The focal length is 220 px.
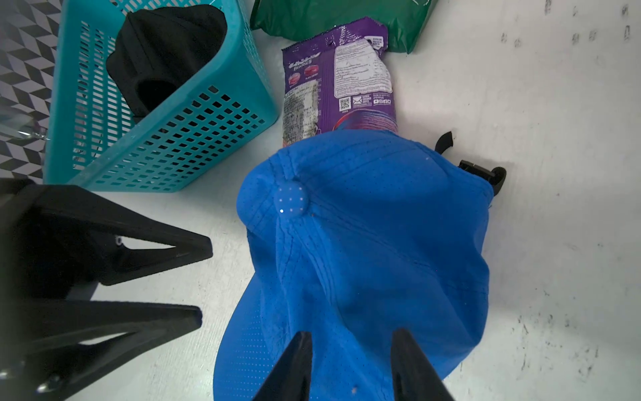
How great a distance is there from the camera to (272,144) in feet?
0.903

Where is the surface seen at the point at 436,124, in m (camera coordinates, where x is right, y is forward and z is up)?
(0.097, 0.212, 0.074)

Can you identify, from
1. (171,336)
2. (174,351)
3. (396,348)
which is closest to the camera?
(396,348)

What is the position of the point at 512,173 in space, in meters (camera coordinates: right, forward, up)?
(0.146, 0.183, 0.026)

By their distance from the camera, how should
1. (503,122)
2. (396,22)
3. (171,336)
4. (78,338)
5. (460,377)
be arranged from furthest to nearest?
(396,22) > (503,122) > (460,377) > (171,336) > (78,338)

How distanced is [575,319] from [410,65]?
0.786ft

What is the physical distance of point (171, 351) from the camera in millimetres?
265

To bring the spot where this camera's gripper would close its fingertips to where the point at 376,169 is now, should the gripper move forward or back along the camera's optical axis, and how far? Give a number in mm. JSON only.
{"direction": "forward", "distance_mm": 27}

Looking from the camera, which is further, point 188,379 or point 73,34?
point 73,34

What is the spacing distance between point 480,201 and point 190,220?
32.7 cm

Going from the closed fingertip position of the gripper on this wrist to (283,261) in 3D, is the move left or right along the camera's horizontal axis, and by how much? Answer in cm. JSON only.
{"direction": "left", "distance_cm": 2.5}

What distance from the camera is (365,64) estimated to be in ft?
0.726

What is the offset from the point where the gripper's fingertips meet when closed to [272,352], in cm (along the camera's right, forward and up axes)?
(-3.3, 2.3, -2.1)

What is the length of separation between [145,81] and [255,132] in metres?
0.124

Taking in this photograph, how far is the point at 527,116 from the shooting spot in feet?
0.616

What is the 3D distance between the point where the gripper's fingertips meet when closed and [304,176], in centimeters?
6.7

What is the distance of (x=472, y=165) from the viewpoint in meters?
0.184

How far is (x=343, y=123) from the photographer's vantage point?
0.701ft

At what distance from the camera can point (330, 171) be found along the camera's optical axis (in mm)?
113

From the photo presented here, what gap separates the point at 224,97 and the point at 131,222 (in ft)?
0.423

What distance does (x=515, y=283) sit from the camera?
168 mm

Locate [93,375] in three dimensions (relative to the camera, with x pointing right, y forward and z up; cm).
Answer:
(-12.5, 11.6, -8.0)

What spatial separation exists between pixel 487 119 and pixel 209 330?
1.132 feet

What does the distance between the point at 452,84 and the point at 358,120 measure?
0.316 feet

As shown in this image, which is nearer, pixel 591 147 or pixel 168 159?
pixel 591 147

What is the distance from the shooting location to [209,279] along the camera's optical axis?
26.6 centimetres

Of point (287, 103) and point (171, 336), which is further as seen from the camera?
point (287, 103)
